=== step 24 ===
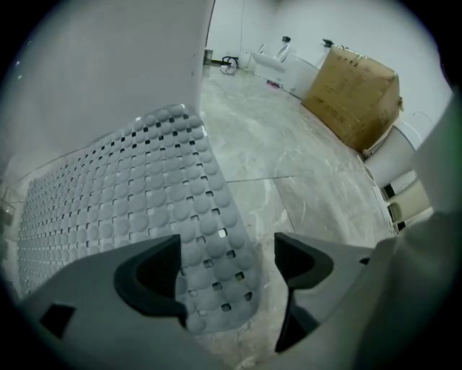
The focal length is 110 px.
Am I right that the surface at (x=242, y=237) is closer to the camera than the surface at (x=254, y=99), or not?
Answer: Yes
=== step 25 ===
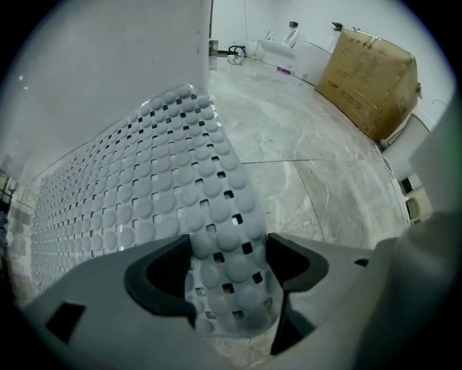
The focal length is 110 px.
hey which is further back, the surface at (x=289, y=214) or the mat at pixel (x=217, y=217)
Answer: The surface at (x=289, y=214)
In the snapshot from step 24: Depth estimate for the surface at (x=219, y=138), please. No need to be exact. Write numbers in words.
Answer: Twenty-three centimetres
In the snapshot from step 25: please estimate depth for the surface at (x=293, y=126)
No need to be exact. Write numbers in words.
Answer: Twenty-two centimetres
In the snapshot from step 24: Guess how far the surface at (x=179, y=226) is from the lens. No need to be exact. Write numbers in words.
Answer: Twelve centimetres
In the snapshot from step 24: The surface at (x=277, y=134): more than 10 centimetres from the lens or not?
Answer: Yes
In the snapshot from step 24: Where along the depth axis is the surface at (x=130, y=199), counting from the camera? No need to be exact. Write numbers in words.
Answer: Twelve centimetres
